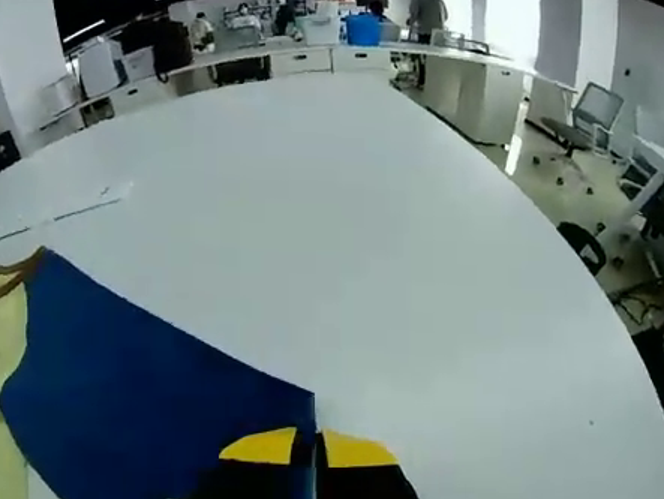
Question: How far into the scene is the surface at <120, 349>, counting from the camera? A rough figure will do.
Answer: 158 mm

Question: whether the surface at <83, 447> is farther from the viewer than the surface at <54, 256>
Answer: No

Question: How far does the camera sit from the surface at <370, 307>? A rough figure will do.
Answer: 189 mm

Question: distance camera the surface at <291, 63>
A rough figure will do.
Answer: 1855 mm

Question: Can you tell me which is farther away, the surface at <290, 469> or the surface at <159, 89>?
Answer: The surface at <159, 89>

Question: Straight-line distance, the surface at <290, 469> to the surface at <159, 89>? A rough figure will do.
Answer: 2324 mm

